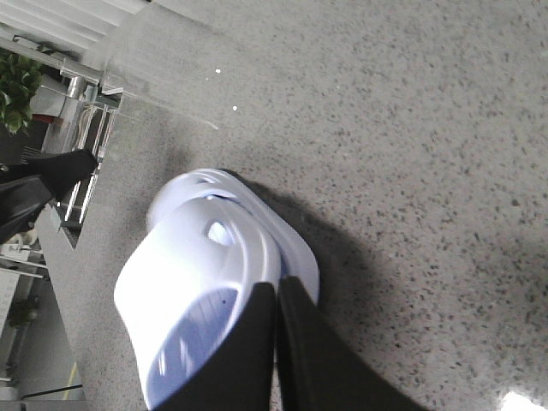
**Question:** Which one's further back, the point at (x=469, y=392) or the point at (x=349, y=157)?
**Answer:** That would be the point at (x=349, y=157).

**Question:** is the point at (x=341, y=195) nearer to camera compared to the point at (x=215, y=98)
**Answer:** yes

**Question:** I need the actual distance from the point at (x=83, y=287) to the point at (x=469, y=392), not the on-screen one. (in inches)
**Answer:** I get 25.9 inches.

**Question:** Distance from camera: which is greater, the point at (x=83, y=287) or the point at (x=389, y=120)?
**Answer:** The point at (x=83, y=287) is the farther one.

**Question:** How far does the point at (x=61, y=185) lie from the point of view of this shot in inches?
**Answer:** Somewhere near 16.4 inches.

